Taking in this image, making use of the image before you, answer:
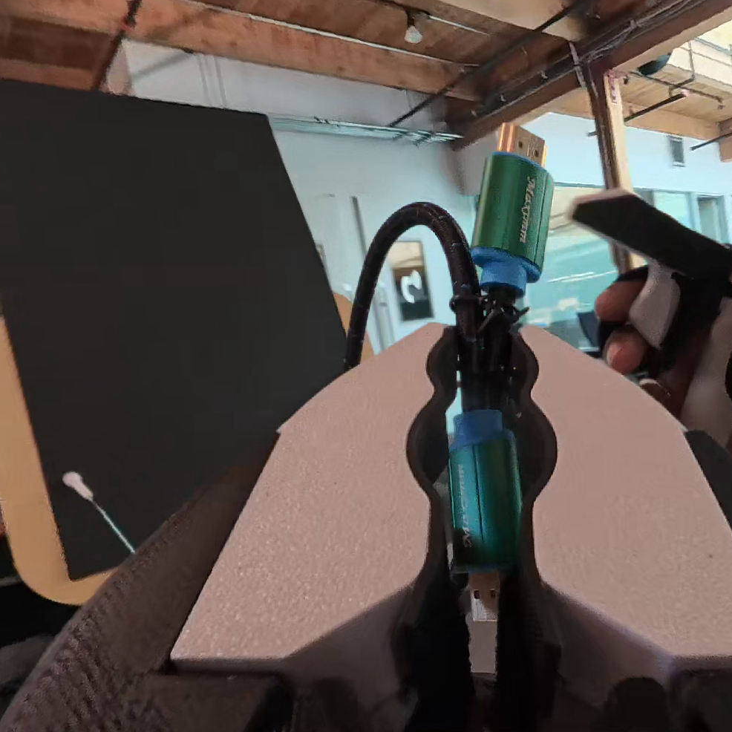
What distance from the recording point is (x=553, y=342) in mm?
111

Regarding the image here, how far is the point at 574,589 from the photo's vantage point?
65 mm

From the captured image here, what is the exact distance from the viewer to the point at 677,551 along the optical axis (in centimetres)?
6.7

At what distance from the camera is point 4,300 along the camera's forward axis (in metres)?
0.538

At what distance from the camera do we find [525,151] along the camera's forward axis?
0.140m

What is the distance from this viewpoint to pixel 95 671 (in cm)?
6.9

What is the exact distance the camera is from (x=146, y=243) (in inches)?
23.95

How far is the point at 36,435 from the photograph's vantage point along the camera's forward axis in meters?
0.513

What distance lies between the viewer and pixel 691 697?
0.054 m
